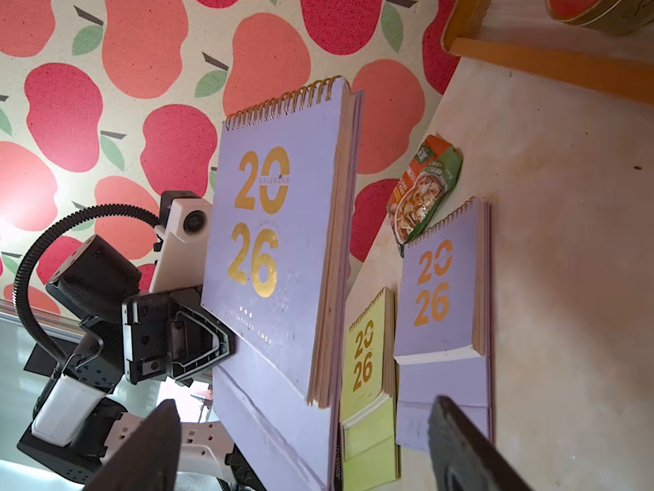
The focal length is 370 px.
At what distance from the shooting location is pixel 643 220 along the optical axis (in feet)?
0.74

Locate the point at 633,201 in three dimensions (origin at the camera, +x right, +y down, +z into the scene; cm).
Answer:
(18.0, -2.5, 23.4)

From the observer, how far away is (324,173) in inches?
6.02

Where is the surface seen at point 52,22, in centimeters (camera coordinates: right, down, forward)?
(-43.5, -32.9, 52.9)

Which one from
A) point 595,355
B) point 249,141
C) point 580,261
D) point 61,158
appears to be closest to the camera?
point 249,141

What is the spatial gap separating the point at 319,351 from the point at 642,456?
171 mm

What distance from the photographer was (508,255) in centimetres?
32.8

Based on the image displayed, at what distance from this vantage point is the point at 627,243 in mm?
232

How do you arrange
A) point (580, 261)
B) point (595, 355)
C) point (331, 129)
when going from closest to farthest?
point (331, 129), point (595, 355), point (580, 261)

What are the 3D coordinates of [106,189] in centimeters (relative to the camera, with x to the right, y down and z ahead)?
(-43.2, -10.4, 68.8)

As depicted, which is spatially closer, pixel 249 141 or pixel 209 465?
pixel 249 141

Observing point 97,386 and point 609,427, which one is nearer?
point 609,427

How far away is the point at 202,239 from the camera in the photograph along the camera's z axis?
27.5 cm

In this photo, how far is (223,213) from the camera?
229 mm

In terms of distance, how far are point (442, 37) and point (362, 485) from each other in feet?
1.78

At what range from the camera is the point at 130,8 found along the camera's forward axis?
524 millimetres

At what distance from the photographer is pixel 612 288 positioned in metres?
0.23

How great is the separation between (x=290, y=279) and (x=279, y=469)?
0.09 metres

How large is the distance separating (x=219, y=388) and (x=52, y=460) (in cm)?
38.0

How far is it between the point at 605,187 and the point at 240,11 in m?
0.52

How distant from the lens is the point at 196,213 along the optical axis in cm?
27.0

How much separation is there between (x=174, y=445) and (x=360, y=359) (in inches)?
19.25

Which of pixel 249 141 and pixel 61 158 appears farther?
pixel 61 158
